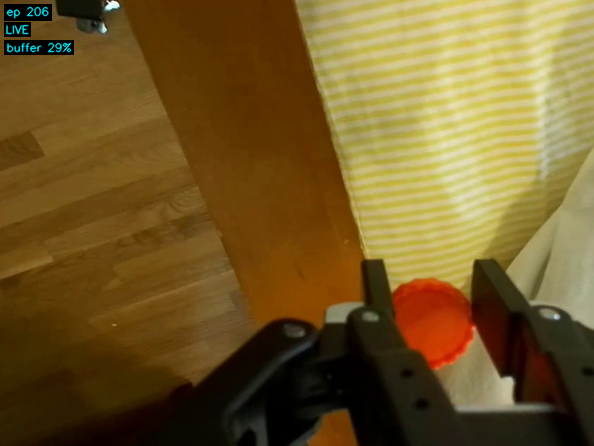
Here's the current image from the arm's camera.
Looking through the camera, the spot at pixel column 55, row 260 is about 122 centimeters away.
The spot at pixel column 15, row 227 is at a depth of 118 centimeters.
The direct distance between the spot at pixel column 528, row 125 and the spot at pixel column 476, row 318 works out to 23 centimeters.
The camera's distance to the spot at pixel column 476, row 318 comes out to 16 centimeters.
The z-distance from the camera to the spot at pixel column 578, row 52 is 33 centimeters.
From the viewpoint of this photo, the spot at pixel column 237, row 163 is 23 centimeters away.
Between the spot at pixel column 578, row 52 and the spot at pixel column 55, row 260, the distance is 117 centimeters.
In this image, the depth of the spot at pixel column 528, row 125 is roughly 34 centimeters.
